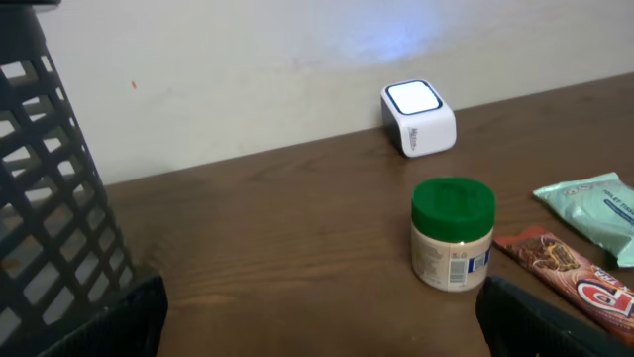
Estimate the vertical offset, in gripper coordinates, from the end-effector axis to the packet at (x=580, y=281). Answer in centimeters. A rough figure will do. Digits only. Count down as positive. 11
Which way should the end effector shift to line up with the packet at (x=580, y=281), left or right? right
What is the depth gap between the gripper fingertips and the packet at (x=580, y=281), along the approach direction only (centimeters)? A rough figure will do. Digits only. 12
